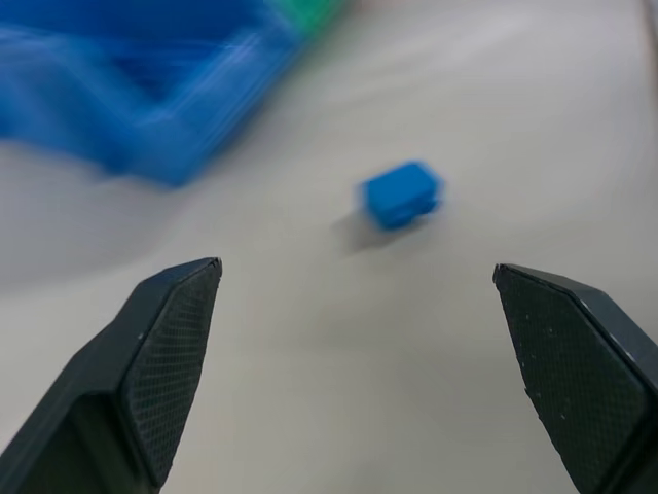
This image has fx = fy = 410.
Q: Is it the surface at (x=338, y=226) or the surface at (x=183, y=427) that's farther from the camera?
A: The surface at (x=338, y=226)
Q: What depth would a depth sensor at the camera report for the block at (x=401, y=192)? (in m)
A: 0.181 m
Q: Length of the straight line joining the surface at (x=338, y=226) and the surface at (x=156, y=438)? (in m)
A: 0.131 m
